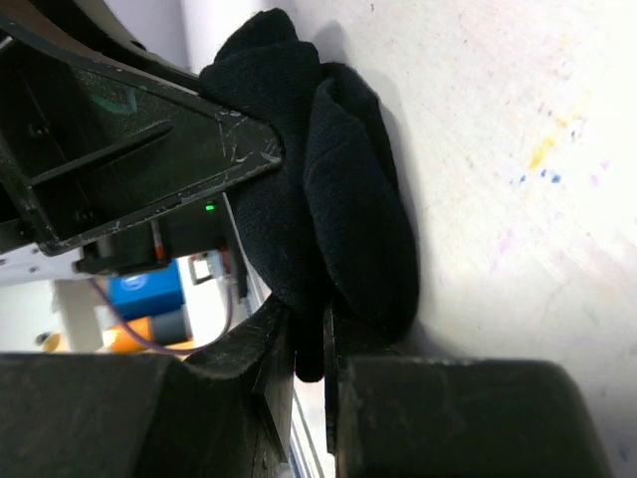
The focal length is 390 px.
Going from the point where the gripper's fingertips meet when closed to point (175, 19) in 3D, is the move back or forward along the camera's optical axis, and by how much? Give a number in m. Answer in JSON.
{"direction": "forward", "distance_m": 0.400}

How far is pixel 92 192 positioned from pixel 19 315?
2695mm

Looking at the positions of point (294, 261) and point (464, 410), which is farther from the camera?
point (294, 261)

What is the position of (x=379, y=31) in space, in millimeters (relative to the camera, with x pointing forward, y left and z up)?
(91, -12, 48)

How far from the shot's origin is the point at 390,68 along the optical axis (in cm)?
9.0

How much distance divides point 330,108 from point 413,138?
0.022 metres

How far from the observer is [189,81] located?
0.436ft

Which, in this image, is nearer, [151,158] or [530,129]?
[530,129]

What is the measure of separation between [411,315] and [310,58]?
7.7 cm

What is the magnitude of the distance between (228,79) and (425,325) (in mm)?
89

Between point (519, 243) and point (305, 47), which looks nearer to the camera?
point (519, 243)

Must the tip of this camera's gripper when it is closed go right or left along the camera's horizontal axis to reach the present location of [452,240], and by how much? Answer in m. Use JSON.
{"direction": "right", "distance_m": 0.032}

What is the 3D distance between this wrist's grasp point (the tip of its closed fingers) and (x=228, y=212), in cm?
30.3

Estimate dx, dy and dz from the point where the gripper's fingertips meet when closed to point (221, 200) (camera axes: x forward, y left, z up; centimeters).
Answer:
(29.4, 11.4, 6.0)

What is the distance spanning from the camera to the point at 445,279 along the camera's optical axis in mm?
87

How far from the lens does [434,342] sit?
0.097 m

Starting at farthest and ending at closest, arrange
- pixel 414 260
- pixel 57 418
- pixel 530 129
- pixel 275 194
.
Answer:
1. pixel 275 194
2. pixel 414 260
3. pixel 530 129
4. pixel 57 418

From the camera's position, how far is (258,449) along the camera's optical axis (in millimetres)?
79

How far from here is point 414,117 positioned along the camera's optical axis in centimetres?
8.6

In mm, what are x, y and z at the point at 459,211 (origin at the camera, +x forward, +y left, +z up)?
(78, -27, 5)

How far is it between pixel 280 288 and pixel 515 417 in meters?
0.094

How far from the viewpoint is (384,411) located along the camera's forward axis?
3.4 cm

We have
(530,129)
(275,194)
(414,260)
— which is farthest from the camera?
(275,194)

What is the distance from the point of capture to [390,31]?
87mm

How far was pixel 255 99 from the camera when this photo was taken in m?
0.113

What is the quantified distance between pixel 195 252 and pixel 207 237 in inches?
0.90

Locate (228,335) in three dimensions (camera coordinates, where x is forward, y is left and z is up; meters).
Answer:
(0.090, 0.023, -0.023)
